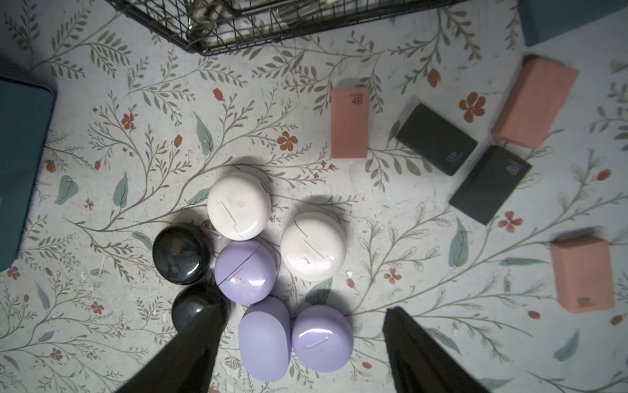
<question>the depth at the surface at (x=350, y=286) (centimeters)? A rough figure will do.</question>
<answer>The camera is 18 cm from the surface at (x=350, y=286).</answer>
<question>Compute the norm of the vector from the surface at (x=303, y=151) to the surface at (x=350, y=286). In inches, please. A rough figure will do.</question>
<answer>Approximately 4 in.</answer>
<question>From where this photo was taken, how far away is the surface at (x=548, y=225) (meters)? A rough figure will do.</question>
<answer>Maybe 0.15 m.</answer>
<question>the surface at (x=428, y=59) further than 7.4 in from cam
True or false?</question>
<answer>false</answer>
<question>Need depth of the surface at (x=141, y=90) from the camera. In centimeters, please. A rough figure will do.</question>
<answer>Somewhere near 18 cm.</answer>
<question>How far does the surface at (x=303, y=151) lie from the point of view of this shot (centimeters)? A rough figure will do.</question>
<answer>Estimated at 17 cm.</answer>
